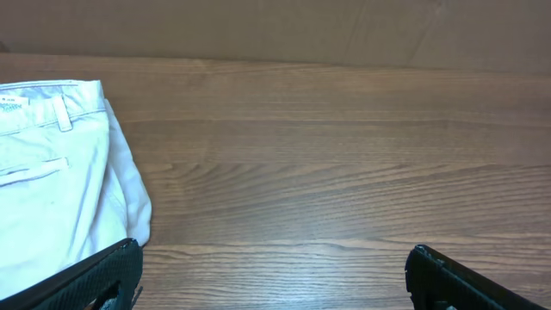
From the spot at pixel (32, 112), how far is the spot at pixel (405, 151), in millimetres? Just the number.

540

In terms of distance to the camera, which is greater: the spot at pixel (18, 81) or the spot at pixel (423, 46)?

spot at pixel (423, 46)

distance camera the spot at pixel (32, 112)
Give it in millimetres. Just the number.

344

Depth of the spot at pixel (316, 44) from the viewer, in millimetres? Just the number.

553

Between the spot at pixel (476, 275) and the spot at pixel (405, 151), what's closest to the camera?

spot at pixel (476, 275)

